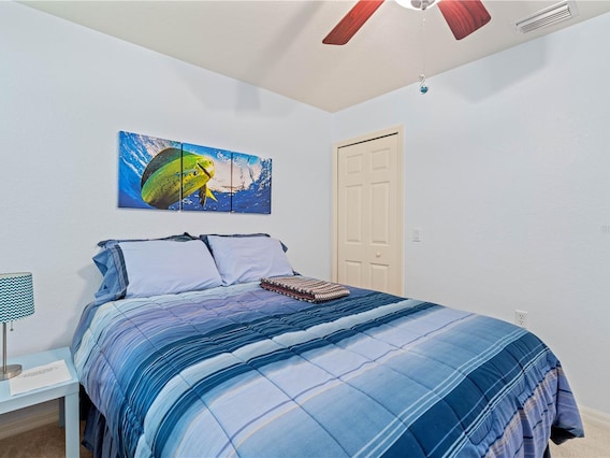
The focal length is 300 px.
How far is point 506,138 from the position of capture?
2314 millimetres

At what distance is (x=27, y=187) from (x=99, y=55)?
1008mm

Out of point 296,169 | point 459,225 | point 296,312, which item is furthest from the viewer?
point 296,169

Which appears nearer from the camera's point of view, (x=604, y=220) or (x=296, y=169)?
(x=604, y=220)

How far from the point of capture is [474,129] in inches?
97.6

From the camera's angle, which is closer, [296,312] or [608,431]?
[296,312]

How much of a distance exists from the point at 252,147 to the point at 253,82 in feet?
1.92

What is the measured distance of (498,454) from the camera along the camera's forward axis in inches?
35.0

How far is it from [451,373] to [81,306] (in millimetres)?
2174

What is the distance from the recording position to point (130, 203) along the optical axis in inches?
84.9

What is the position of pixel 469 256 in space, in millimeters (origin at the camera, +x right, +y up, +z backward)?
(1335, -221, -2495)

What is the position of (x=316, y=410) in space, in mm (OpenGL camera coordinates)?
(27, -442, -741)

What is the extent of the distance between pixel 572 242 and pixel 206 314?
233 centimetres

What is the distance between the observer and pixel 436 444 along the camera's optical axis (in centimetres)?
73

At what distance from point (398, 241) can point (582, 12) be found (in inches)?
76.6

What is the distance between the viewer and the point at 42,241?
181 centimetres

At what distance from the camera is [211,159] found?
2565 millimetres

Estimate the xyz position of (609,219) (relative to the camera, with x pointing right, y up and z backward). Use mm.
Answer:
(1865, 57, -1911)

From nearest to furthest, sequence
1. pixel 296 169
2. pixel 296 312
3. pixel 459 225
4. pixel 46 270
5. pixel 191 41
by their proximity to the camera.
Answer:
pixel 296 312, pixel 46 270, pixel 191 41, pixel 459 225, pixel 296 169

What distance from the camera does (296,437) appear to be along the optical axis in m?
0.66

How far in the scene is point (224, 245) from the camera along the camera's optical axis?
2.31 meters

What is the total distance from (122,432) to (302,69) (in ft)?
8.53
